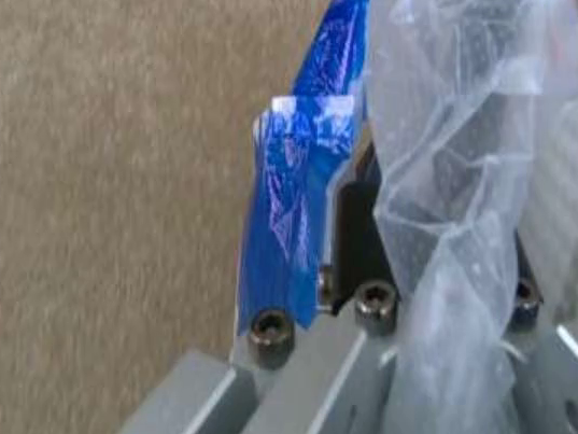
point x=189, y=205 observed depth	38.1 cm
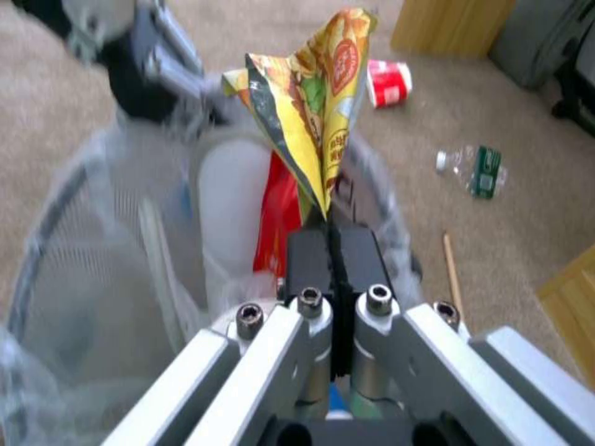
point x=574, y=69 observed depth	100.5 cm
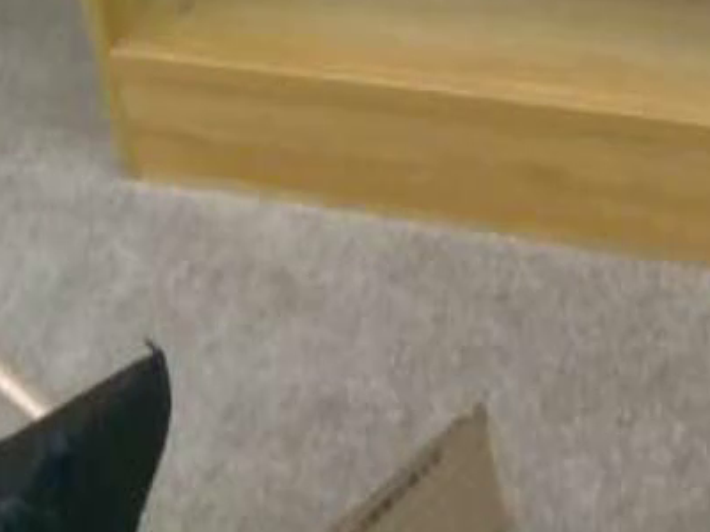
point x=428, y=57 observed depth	65.7 cm
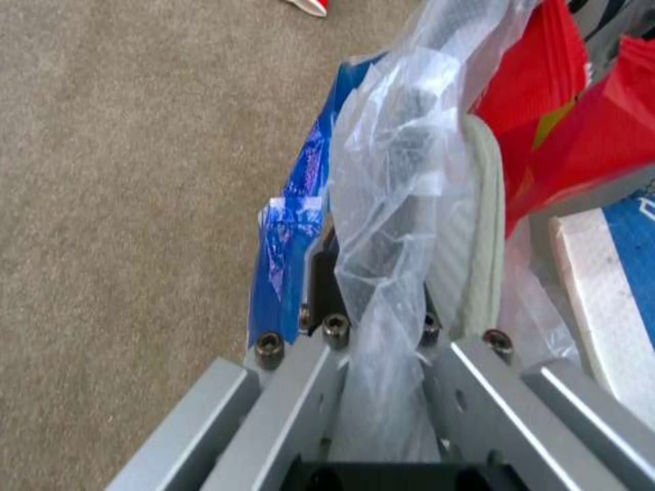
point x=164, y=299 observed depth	35.9 cm
